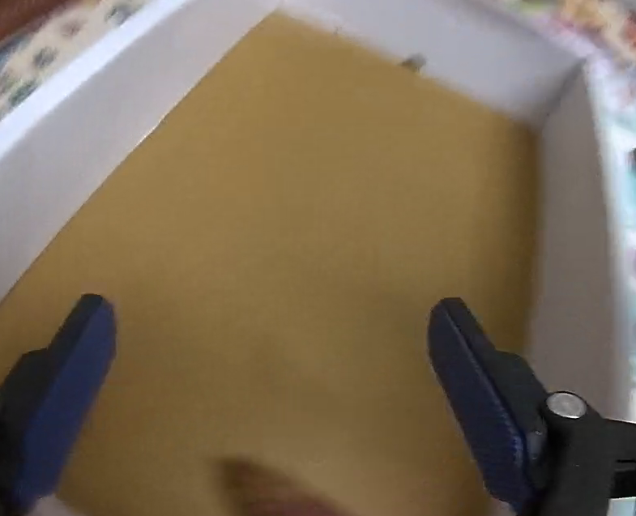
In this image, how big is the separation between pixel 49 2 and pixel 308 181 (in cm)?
45.1

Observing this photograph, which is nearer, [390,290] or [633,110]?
[390,290]

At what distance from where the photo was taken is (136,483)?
211 millimetres

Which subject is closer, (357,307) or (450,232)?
(357,307)

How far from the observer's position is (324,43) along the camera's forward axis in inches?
16.92

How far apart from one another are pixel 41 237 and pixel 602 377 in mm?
302

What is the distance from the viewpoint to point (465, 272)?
0.338 meters

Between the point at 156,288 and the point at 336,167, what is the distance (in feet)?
0.516

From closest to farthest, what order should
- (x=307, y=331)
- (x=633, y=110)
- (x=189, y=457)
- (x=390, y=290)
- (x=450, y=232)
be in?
(x=189, y=457) < (x=307, y=331) < (x=390, y=290) < (x=450, y=232) < (x=633, y=110)

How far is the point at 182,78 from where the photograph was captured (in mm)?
323

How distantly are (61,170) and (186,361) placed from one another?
4.67 inches

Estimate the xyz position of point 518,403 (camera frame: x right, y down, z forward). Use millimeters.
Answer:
(36, 27, 83)

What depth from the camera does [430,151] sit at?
39.2cm

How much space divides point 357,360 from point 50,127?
0.663 feet

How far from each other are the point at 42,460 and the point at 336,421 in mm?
202

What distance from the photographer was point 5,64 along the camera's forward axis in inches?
12.48

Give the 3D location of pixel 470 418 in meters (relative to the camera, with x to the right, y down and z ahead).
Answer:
(0.031, 0.033, 0.095)

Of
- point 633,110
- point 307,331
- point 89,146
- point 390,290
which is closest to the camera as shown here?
point 89,146

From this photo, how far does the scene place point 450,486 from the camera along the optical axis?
0.839 ft

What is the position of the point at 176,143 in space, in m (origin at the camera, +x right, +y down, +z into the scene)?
(-0.095, -0.076, 0.321)

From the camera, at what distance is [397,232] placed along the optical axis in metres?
0.338

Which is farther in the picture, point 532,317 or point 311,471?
point 532,317

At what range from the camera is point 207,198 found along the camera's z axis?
0.307m
